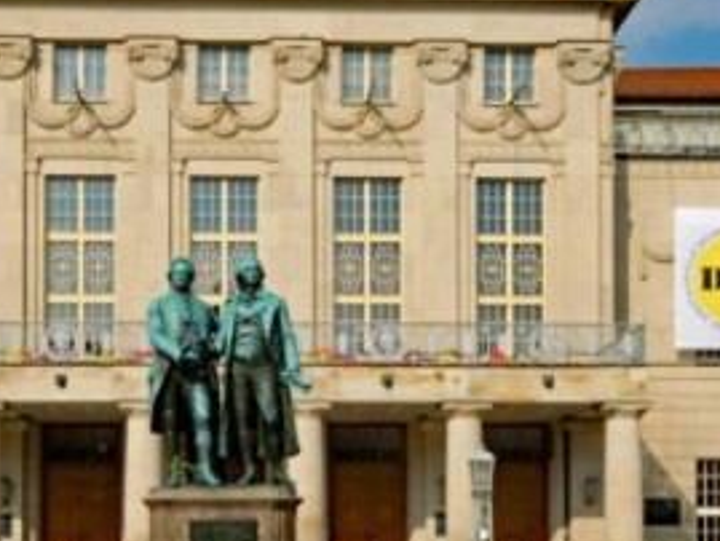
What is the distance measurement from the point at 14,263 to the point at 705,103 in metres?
19.5

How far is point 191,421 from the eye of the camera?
26.4 metres

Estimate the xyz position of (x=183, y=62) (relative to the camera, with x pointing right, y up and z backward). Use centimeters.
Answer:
(-418, 491, -5093)

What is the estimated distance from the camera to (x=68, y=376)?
45.4 metres

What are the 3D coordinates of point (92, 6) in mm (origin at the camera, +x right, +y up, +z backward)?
(-6312, 6222, -50643)

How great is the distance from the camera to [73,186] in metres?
50.6

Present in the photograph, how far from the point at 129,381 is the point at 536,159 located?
12.1m

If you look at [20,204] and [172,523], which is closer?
[172,523]

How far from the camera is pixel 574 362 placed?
1834 inches

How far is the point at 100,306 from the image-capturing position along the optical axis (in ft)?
164

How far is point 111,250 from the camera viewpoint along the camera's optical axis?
50311 mm

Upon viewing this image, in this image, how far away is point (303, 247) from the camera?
50246mm

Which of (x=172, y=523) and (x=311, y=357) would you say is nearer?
(x=172, y=523)

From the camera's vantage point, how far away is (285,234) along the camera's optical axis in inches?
1984

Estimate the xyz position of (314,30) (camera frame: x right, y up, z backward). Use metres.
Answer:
(-1.08, 5.68, -51.11)

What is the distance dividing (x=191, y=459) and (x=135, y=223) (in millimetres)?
24119

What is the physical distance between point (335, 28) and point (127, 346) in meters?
9.30

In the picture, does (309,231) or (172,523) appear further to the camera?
(309,231)

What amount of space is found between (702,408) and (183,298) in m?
28.4

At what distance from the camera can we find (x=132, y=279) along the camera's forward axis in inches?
1958

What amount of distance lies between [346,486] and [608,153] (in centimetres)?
1005
